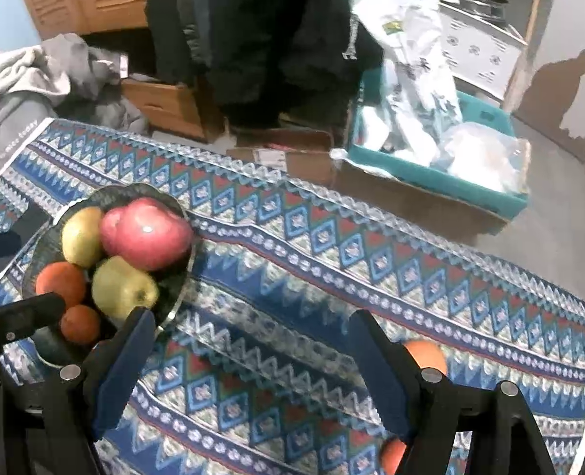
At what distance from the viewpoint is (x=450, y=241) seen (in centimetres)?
32.8

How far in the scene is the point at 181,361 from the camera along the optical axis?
0.253 meters

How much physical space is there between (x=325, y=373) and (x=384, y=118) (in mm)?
451

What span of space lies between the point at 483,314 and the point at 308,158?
0.533 m

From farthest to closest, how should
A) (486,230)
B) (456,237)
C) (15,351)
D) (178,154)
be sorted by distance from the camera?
1. (456,237)
2. (486,230)
3. (178,154)
4. (15,351)

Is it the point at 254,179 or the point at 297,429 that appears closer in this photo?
the point at 297,429

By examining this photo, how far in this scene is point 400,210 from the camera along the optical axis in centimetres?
53.5

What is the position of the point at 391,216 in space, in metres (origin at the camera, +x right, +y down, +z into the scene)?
(0.120, -0.025, 0.347)

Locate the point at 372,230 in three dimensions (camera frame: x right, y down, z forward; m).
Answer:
(0.094, -0.008, 0.341)

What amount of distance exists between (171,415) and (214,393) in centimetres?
4.7

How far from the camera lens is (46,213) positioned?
0.372 m

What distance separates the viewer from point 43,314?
112 mm

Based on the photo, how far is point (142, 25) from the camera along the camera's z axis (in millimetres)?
576

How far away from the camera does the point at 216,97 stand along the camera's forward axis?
1.814ft

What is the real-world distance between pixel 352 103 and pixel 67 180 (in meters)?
0.546

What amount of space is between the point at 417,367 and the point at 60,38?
1.068 meters

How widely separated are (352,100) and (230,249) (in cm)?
41.4

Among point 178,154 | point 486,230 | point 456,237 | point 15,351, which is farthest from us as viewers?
point 456,237

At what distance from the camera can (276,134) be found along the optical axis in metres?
0.769

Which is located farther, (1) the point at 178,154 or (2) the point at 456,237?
(2) the point at 456,237

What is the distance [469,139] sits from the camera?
44.2 centimetres

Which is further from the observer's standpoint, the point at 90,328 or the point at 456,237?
the point at 456,237

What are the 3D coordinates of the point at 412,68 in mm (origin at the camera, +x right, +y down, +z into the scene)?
(200, -265, 398)
